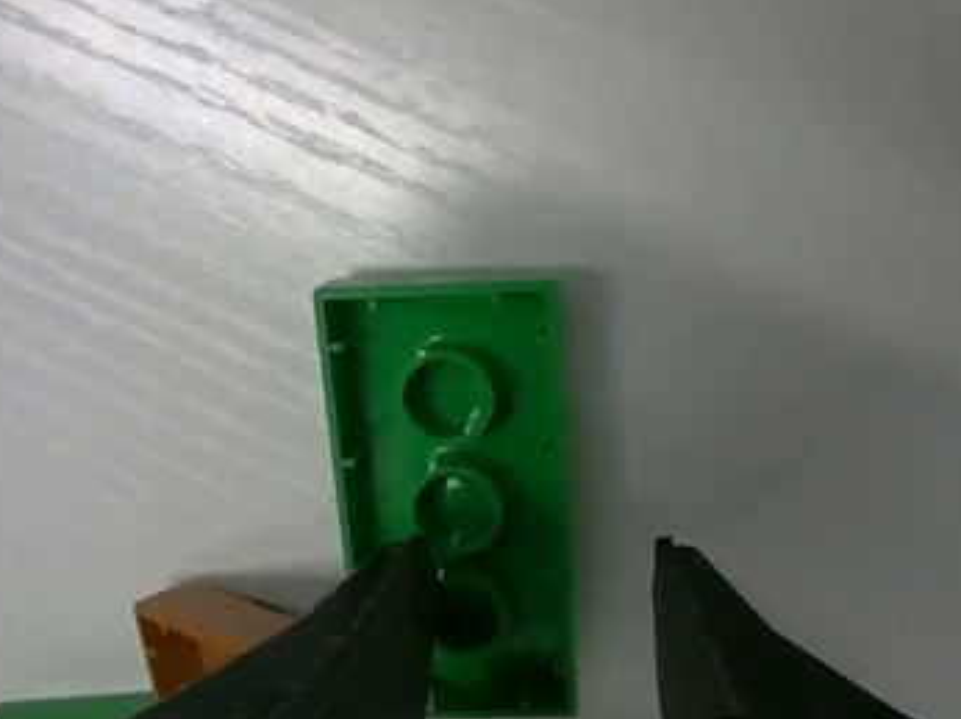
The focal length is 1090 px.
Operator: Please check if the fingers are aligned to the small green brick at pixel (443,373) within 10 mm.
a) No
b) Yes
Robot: a)
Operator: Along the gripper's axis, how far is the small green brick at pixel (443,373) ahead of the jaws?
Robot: 18 mm
